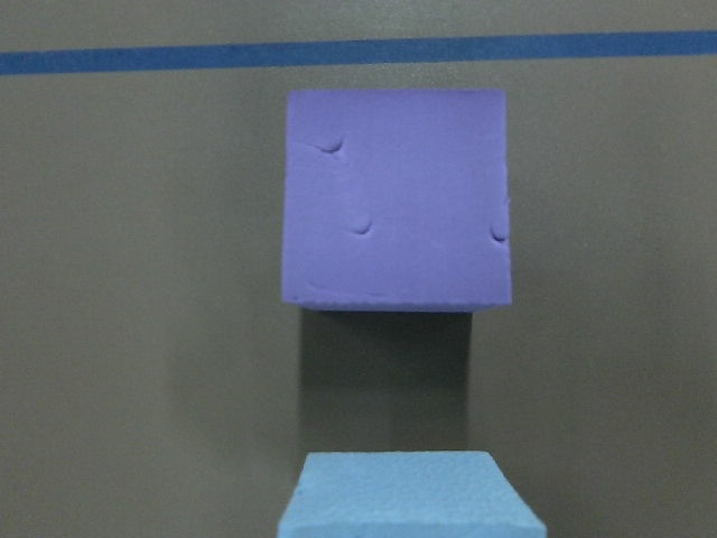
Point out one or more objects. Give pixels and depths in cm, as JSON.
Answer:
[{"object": "blue block", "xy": [410, 499], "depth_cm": 12.6}, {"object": "purple block", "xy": [398, 196], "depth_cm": 14.0}]

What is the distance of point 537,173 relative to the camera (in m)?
0.202

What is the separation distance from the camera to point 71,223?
208 millimetres

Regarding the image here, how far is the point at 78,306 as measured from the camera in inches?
8.02

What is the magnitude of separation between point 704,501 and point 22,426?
25.7cm

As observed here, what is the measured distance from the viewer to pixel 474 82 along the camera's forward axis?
0.207 meters

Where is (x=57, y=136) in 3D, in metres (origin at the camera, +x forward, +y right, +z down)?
(0.212, -0.124, -0.054)

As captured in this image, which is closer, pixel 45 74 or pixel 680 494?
pixel 680 494

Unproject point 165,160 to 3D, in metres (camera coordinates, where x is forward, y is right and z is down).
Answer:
(0.209, -0.078, -0.043)

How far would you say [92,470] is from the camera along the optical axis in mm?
197

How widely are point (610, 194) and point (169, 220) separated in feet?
0.567

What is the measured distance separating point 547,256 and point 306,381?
104mm

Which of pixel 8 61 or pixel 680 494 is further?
pixel 8 61

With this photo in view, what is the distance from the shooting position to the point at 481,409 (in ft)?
0.634

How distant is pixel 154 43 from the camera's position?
21.4 cm

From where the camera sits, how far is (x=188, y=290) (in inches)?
7.97

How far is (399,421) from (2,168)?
0.190 meters
